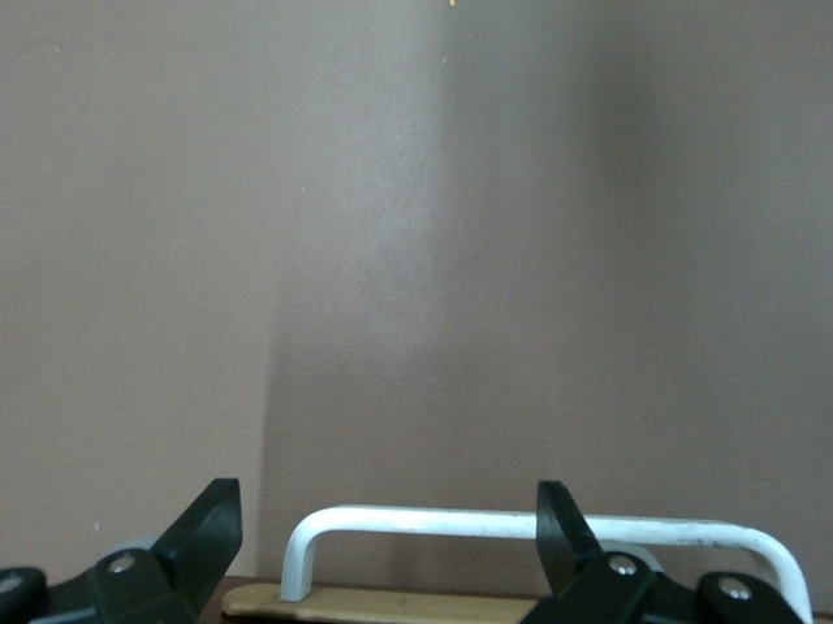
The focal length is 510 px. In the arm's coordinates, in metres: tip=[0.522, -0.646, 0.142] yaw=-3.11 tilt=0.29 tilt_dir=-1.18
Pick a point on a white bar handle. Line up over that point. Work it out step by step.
White bar handle: pixel (458, 523)
Spot straight below the gripper: (396, 500)
Error right in the picture ≈ 0.022 m
Error up in the picture ≈ -0.010 m
Picture right, in the arm's axes = (cos(yaw), sin(yaw)) = (cos(-3.11), sin(-3.11)) = (-1.000, -0.032)
Picture up, in the arm's axes = (-sin(yaw), cos(yaw)) = (0.032, -1.000)
Move = error right × picture right + error up × picture up = 0.022 × (-1.000, -0.032) + (-0.010) × (0.032, -1.000) = (-0.022, 0.009) m
Target = tip + move = (0.522, -0.646) + (-0.022, 0.009) = (0.500, -0.637) m
Length of the move = √((-0.022)² + 0.009²) = 0.024 m
Lined up before the move (within 0.02 m)? 0.024 ≥ 0.02, so no
